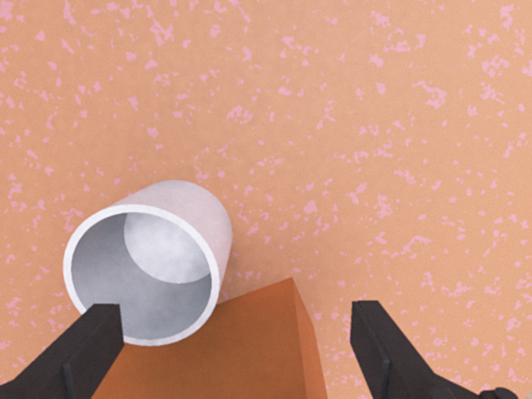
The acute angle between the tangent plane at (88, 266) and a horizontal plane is 90 deg.
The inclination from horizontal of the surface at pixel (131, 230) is 0 deg.
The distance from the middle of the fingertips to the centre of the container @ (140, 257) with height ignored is 5 cm.
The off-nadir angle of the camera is 15 deg.
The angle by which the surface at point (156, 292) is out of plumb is 1 deg.
